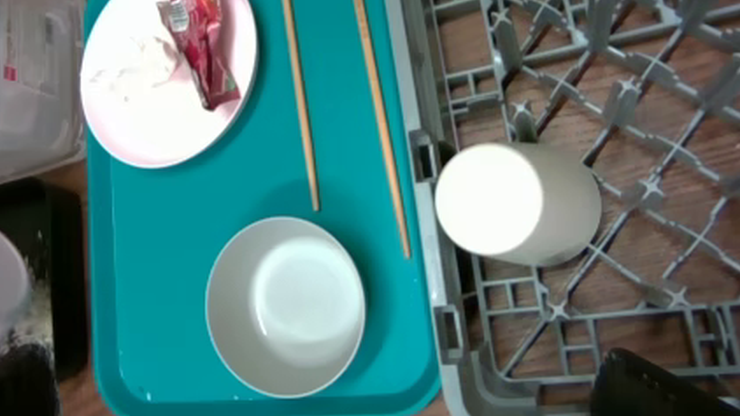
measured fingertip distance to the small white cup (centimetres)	20.6
